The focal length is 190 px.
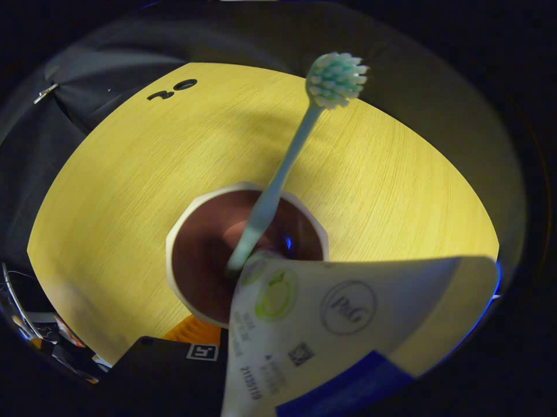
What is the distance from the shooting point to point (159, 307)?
153 millimetres

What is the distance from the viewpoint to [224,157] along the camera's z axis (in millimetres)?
214

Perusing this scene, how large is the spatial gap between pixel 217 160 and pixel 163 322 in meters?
0.236

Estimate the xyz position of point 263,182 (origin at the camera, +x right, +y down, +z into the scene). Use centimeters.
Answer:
(-1.6, -3.3, 20.6)

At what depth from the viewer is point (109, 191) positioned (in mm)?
191

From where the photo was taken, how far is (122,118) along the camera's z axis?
24.0 cm

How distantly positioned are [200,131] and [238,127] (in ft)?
0.182

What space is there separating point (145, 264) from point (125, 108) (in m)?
0.398

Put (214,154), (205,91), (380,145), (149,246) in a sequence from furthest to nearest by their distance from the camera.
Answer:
(205,91) > (380,145) > (214,154) > (149,246)

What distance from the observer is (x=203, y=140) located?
0.222m

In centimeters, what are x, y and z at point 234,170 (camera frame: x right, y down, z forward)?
(-5.1, -5.1, 20.9)

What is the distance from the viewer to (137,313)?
0.476 feet

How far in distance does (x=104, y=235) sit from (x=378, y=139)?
1.421ft

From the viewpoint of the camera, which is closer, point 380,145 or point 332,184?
point 332,184

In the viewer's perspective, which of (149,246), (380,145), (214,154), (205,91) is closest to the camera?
(149,246)

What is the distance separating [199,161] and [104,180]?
0.580 feet

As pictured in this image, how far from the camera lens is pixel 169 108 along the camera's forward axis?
0.800 feet

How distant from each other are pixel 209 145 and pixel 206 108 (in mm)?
97

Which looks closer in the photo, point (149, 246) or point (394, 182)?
point (149, 246)

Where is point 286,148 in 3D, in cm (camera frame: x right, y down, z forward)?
(1.2, -8.5, 22.3)

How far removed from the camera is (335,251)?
0.614 feet

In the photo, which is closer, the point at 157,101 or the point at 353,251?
the point at 353,251

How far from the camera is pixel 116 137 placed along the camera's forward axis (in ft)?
0.733
